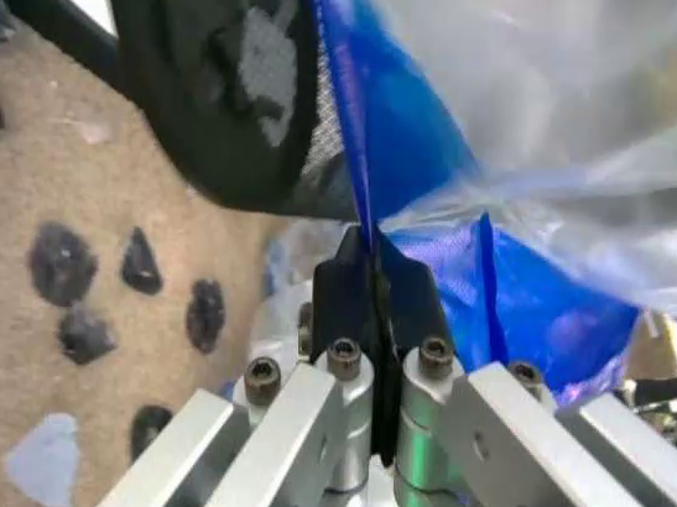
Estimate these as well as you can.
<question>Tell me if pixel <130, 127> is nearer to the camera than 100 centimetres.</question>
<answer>yes</answer>
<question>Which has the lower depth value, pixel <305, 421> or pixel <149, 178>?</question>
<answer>pixel <305, 421></answer>
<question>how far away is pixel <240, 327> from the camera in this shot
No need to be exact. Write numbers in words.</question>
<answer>fifty-nine centimetres</answer>
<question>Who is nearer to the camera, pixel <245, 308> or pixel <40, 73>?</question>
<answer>pixel <40, 73></answer>
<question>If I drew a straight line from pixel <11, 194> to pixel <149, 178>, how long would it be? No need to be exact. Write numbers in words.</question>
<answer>sixteen centimetres</answer>
